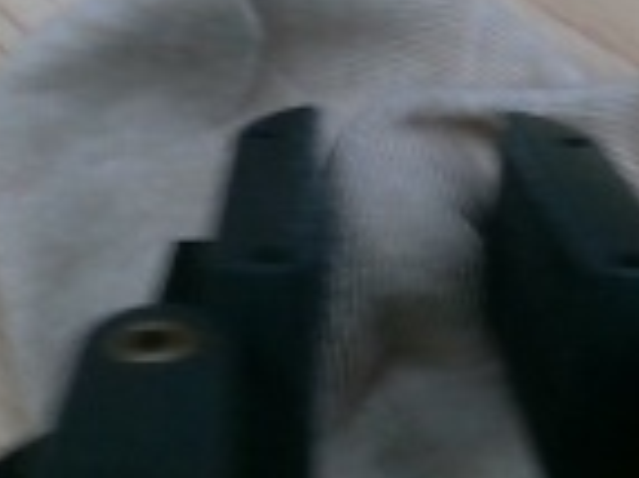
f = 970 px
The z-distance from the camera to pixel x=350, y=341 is 9 centimetres.
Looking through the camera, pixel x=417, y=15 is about 11 centimetres away.
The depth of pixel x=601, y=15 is 14 centimetres.
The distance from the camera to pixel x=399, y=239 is 10 centimetres.
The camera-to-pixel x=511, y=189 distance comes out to 9 centimetres.
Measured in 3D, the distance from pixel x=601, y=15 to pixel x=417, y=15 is 4 centimetres.
